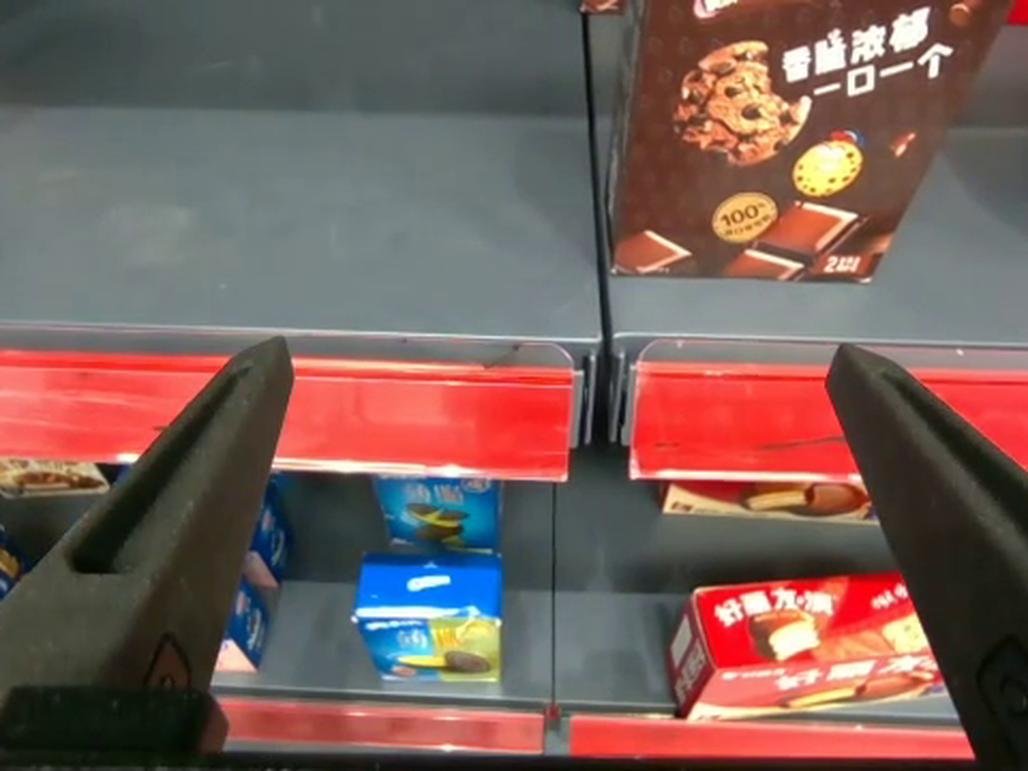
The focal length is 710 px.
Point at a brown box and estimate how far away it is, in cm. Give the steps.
Location: (791, 95)
Edge pixels: (615, 140), (941, 140)
Span in pixels = 941 - 615 = 326 px
Real span ≈ 9.0 cm
Distance from the camera = focal length * real span / span in pixels = 710 * 9.0 / 326 = 19.6 cm
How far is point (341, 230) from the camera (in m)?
0.26
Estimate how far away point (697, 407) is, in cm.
21.8
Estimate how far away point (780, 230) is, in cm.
21.9
